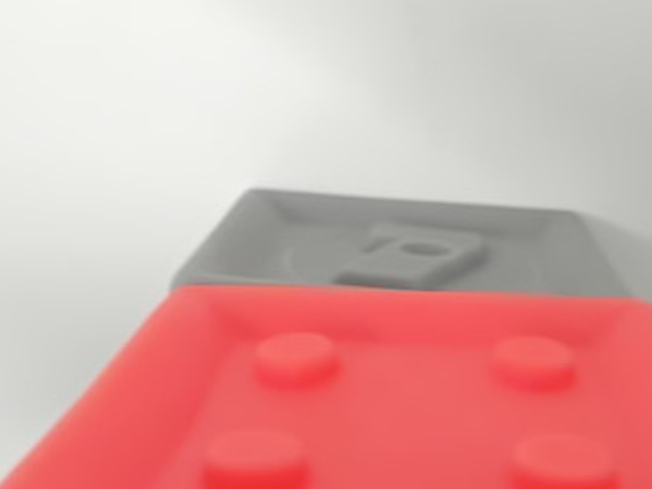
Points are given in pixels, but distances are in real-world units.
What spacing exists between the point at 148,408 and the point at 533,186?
9.8 centimetres

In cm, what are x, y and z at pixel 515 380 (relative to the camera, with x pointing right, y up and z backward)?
(1.7, -1.2, -8.9)

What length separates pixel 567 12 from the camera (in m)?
0.158

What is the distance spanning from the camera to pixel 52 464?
0.236 feet

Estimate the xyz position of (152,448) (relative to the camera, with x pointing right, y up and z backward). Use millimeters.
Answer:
(-13, -15, -76)

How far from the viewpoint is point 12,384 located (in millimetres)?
182

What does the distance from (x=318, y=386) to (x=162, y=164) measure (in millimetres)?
89

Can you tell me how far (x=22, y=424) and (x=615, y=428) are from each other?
0.129 metres

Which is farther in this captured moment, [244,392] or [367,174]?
[367,174]

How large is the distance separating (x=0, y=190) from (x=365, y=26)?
66 mm

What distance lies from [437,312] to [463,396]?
0.053ft

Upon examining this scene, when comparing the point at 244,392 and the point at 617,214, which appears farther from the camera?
the point at 617,214

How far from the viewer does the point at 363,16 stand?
0.530 ft

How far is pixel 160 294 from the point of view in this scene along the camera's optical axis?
6.89 inches

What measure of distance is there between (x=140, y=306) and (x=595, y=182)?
3.13 inches

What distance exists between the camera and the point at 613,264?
0.165 metres

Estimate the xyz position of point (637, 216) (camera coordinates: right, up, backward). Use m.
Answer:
(0.051, 0.005, -0.164)

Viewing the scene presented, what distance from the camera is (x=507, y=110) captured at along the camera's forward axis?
162 mm

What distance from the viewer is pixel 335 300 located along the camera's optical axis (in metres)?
0.103

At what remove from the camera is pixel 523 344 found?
0.307 ft

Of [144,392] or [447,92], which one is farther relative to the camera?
[447,92]
